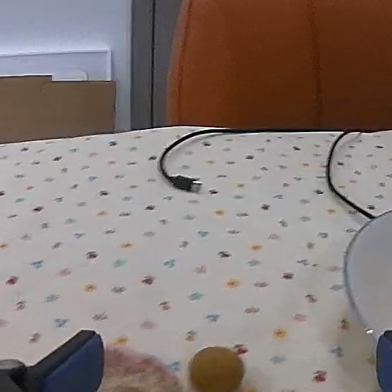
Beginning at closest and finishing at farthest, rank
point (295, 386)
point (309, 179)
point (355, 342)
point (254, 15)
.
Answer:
point (295, 386) → point (355, 342) → point (309, 179) → point (254, 15)

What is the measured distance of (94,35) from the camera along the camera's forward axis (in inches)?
62.08

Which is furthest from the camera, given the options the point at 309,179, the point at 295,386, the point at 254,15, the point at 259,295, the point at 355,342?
the point at 254,15

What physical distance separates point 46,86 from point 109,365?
4.763 ft

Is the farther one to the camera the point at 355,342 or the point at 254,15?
the point at 254,15

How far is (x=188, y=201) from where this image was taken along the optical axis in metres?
0.406

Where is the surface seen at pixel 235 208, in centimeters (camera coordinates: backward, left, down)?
(-39.9, -3.0, 0.9)

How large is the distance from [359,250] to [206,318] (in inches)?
3.81

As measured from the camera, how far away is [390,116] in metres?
0.692

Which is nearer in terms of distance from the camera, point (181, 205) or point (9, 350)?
point (9, 350)

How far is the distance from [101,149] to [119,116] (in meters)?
1.246

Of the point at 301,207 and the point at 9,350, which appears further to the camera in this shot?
the point at 301,207

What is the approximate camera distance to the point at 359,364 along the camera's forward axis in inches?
10.10

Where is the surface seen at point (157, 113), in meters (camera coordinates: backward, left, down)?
(-1.707, 0.128, -0.271)

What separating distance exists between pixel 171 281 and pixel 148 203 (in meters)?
0.095

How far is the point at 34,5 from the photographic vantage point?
59.20 inches

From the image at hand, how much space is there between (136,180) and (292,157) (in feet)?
0.487

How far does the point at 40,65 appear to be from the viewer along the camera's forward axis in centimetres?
157.1

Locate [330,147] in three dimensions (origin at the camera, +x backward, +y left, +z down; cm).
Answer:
(-51.0, -13.4, -4.9)

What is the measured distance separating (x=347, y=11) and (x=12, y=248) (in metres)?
0.544

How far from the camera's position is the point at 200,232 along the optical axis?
36.7 centimetres

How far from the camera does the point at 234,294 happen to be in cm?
30.8

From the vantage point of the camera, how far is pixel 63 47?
5.180 ft
